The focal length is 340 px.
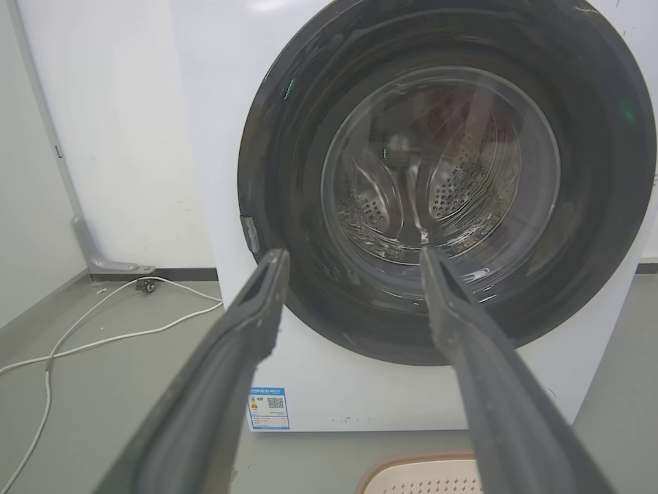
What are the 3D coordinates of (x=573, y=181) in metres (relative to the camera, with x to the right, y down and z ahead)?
(0.297, -0.080, 0.378)

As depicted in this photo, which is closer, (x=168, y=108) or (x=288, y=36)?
(x=288, y=36)

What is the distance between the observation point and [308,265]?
1.477 ft

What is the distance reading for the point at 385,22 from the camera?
0.318 m

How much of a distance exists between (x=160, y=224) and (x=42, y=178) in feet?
1.090

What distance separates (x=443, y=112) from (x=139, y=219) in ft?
3.471

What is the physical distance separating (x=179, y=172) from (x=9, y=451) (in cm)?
75.2

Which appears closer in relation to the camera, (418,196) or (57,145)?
(418,196)

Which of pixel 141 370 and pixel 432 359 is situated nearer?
pixel 432 359

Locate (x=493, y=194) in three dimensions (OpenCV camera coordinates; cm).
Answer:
(23.6, -7.5, 46.2)

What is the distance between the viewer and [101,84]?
95.6 cm

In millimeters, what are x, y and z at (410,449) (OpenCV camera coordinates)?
(150, 374, 611)

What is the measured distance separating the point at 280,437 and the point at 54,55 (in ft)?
3.733

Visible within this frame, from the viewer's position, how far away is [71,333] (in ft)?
3.310

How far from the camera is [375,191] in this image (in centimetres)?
47.5

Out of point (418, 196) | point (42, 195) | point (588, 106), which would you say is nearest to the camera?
point (588, 106)

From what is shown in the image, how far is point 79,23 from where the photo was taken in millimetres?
888

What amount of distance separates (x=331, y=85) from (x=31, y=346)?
1109mm

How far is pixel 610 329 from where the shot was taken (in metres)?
0.488

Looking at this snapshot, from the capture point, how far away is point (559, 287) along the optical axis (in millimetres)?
423

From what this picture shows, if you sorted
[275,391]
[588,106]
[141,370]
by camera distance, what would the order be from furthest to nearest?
[141,370] > [275,391] > [588,106]

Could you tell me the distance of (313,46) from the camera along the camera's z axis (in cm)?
33.4

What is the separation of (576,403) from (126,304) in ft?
4.032
